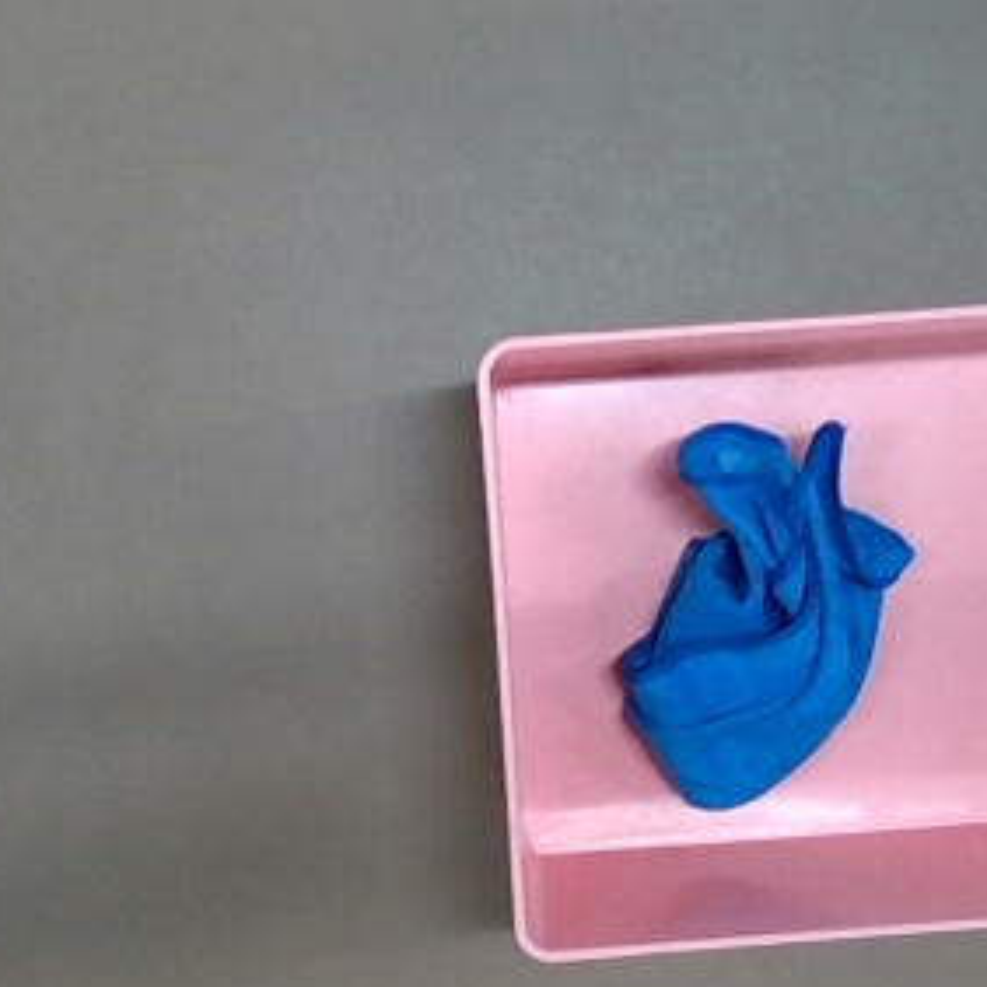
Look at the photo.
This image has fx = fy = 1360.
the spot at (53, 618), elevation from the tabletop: 0.0 cm.
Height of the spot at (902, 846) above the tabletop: 1.8 cm.
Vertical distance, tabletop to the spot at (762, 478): 3.4 cm.
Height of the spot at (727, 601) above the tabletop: 3.6 cm.
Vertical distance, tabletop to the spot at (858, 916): 8.0 cm.
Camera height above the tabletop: 60.6 cm.
